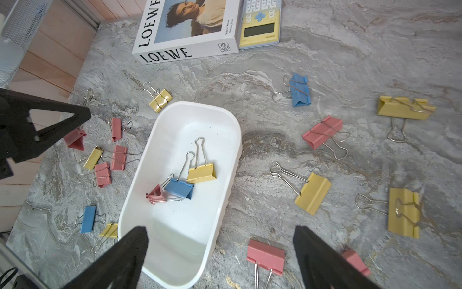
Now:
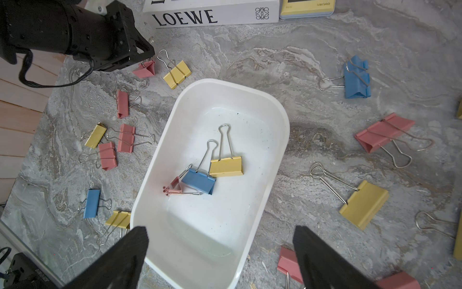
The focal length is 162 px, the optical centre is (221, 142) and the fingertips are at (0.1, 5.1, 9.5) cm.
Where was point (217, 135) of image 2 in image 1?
[194, 147]
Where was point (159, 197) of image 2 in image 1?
[145, 205]
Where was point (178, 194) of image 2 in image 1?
[161, 201]
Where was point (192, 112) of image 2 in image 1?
[172, 129]
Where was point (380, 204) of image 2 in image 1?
[324, 191]
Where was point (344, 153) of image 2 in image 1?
[296, 152]
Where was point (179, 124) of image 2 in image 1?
[160, 140]
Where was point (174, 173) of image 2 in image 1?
[158, 183]
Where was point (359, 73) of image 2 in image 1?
[298, 86]
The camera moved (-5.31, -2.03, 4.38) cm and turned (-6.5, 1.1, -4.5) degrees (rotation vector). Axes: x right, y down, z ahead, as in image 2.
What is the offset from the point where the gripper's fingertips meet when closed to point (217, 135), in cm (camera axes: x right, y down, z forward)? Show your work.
Same point in image 1: (194, 147)
Lens distortion: small
Without the rotation = (194, 147) rotated by (6.5, -1.1, 4.5) degrees = (191, 126)
Shift in x = 191 − 217 = -26 px
Pixels from centre = 191 − 221 = -30 px
Depth = (focal length × move right − pixels from centre × move ahead) / shift = (162 × (-5.31) − (-30) × 4.38) / (-26) = (-860.22 − (-131.4)) / (-26) = -728.82 / (-26) = 28.0 cm
Right of the camera = (x − centre x) × depth / focal length = (217 − 221) × 28.0 / 162 = -0.7 cm
Down from the camera = (y − centre y) × depth / focal length = (135 − 142) × 28.0 / 162 = -1.2 cm
From the fingertips = (right, down, depth) − fingertips = (-0.7, -1.2, 28.0) − (0.1, 5.1, 9.5) = (-0.8, -6.3, 18.5) cm
Between the fingers? no
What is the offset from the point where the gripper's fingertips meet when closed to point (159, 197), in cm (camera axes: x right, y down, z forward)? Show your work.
Same point in image 1: (145, 205)
Lens distortion: small
Without the rotation = (145, 205) rotated by (6.5, -1.1, 4.5) degrees = (140, 179)
Shift in x = 140 − 159 = -19 px
Pixels from centre = 140 − 221 = -81 px
Depth = (focal length × move right − pixels from centre × move ahead) / shift = (162 × (-5.31) − (-81) × 4.38) / (-19) = (-860.22 − (-354.78)) / (-19) = -505.44 / (-19) = 26.6 cm
Right of the camera ≈ -10.3 cm
Down from the camera ≈ 8.4 cm
From the fingertips = (right, down, depth) − fingertips = (-10.3, 8.4, 26.6) − (0.1, 5.1, 9.5) = (-10.4, 3.3, 17.1) cm
Between the fingers? no
